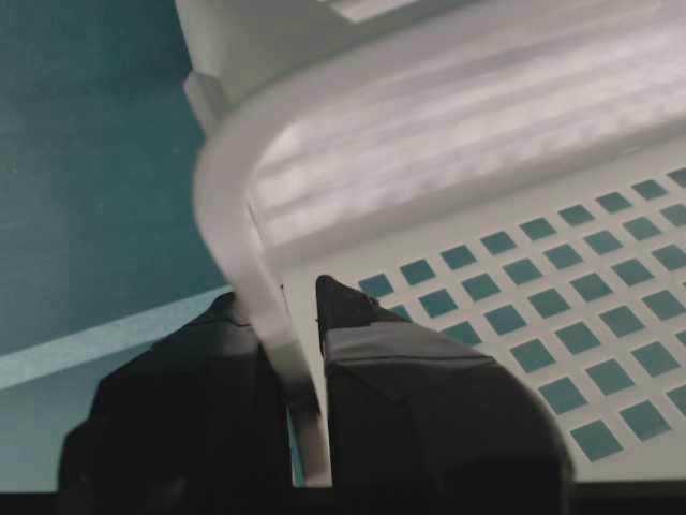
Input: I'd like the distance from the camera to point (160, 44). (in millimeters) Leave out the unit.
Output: 193
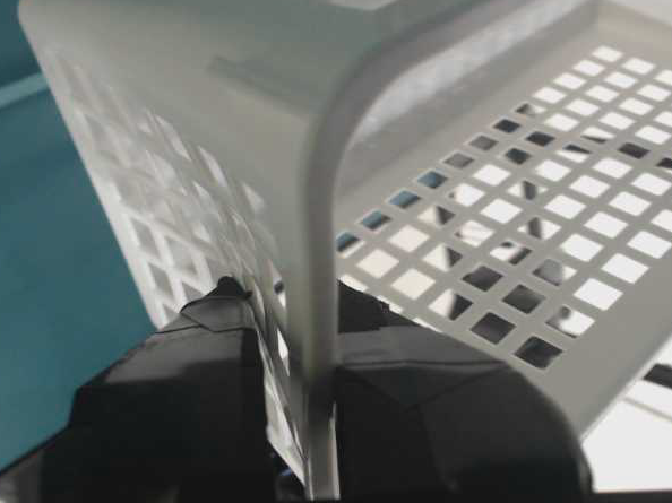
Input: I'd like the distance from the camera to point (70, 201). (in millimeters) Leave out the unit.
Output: 616
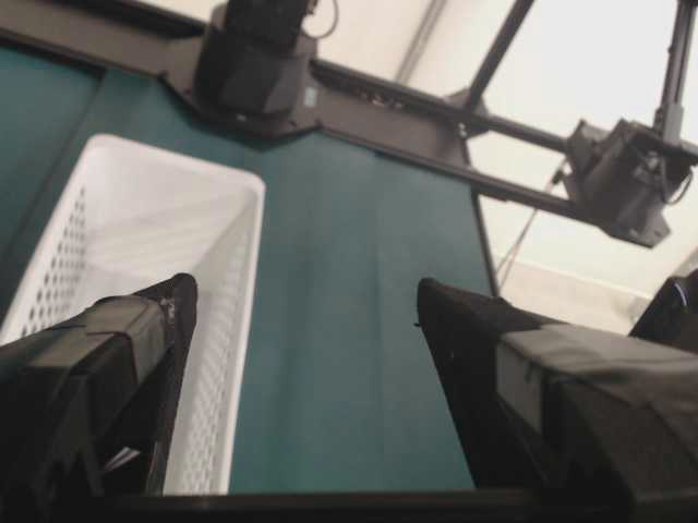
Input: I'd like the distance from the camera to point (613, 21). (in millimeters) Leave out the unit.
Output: 1392
